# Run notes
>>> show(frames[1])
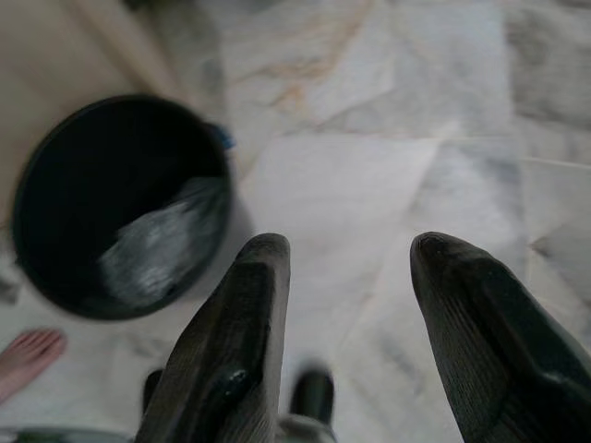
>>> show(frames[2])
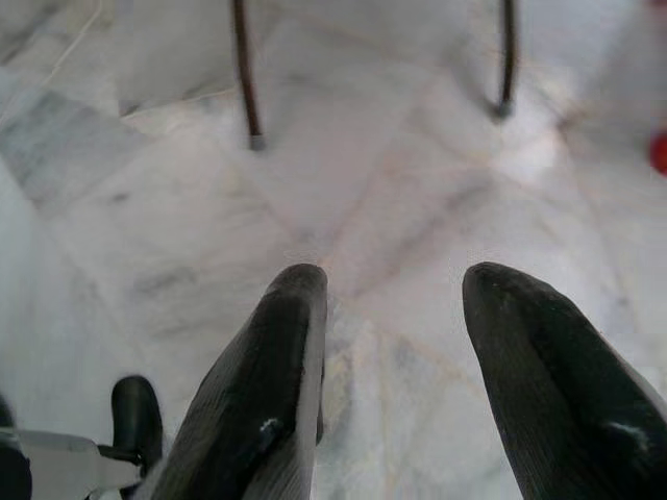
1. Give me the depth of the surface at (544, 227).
68.3 cm.
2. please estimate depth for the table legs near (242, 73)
68.1 cm.
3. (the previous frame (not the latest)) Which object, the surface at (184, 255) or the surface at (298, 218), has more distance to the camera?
The surface at (298, 218).
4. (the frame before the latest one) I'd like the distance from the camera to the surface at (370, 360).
65.2 cm.
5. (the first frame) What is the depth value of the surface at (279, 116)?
78.8 cm.
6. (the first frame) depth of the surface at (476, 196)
70.2 cm.
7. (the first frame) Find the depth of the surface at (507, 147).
73.2 cm.
